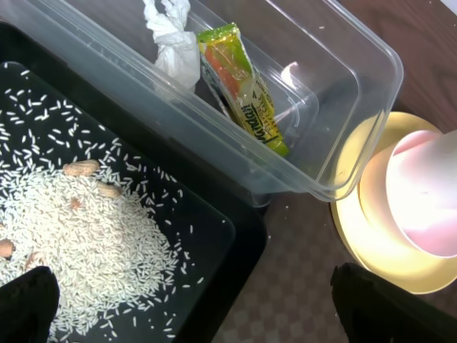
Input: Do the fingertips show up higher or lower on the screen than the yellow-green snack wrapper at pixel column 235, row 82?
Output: lower
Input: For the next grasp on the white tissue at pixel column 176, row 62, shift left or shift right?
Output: left
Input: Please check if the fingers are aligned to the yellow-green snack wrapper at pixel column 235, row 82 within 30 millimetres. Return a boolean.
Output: false
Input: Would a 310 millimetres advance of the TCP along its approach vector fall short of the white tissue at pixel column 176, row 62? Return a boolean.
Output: false
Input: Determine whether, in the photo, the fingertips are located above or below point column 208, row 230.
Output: below
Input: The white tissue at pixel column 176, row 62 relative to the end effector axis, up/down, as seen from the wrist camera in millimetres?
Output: 42 millimetres up
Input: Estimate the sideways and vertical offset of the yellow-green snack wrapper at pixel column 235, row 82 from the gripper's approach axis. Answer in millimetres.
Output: 40 millimetres right, then 22 millimetres up
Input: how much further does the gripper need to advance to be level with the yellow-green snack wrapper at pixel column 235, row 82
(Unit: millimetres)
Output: around 215 millimetres
